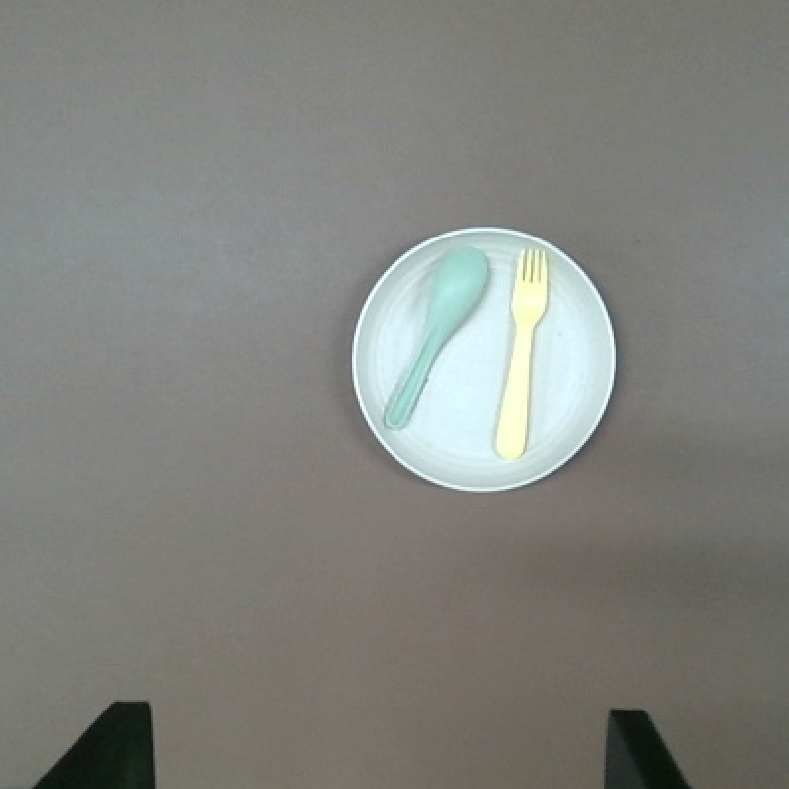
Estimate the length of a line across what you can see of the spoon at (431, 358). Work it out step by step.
True span ≈ 14.1 cm
Edges: (410, 421), (470, 247)
Span in the image = √((470 − 410)² + (421 − 247)²) = 184 px
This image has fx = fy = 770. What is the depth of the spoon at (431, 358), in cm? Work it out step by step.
Depth = focal length × true span / span in the image = 770 × 14.1 / 184 = 59.0 cm
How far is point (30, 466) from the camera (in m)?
0.628
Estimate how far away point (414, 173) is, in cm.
58.5
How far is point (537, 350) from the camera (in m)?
0.599
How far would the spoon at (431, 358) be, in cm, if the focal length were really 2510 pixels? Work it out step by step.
Depth = focal length × true span / span in the image = 2510 × 14.1 / 184 = 192.3 cm
